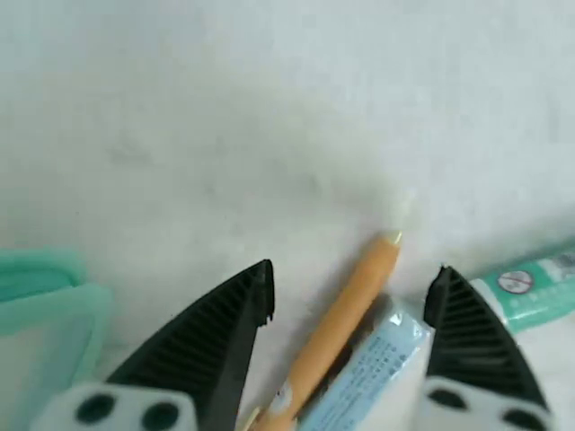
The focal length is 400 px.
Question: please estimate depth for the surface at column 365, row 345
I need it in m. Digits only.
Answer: 0.159

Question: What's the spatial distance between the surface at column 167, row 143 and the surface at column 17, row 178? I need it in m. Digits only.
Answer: 0.066

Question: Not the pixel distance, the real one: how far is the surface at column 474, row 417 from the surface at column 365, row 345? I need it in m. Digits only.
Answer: 0.085

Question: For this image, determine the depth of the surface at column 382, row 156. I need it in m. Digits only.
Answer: 0.165

